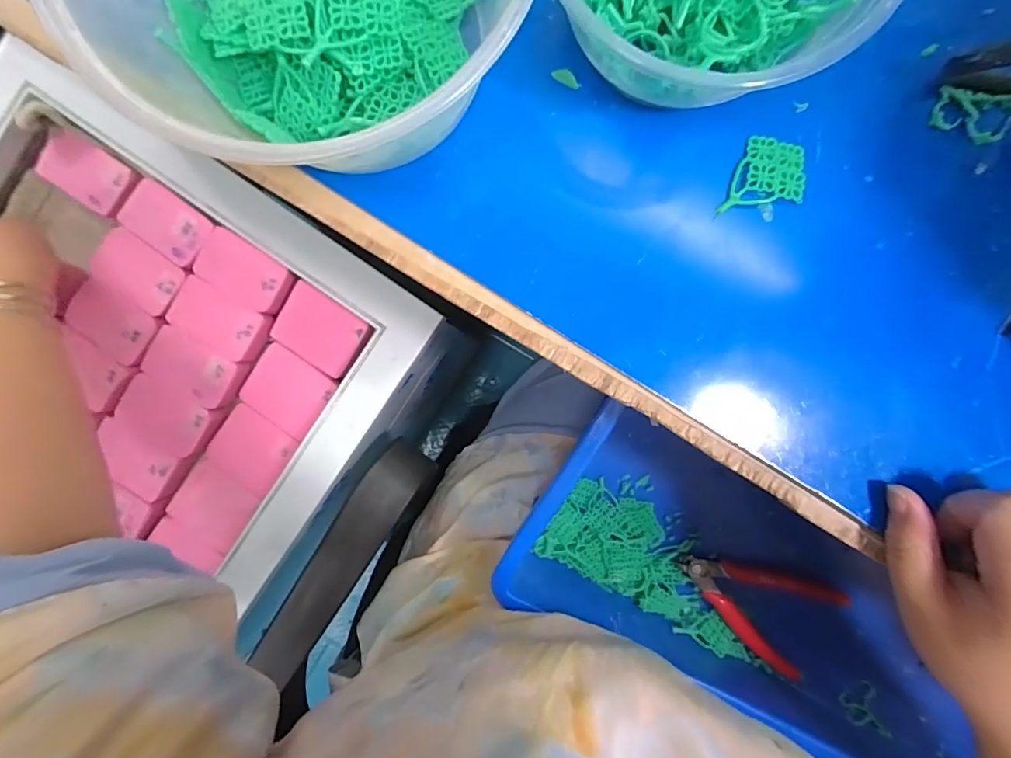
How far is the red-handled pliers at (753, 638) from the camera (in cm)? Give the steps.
Opposite edges: (683, 563), (849, 602)
Real span across the line of sight ≈ 12.9 cm
Span in pixels = √((849 - 683)² + (602 - 563)²) = 171 px
Focal length ≈ 490 px
Depth = focal length × real span / span in pixels = 490 × 12.9 / 171 = 37.0 cm
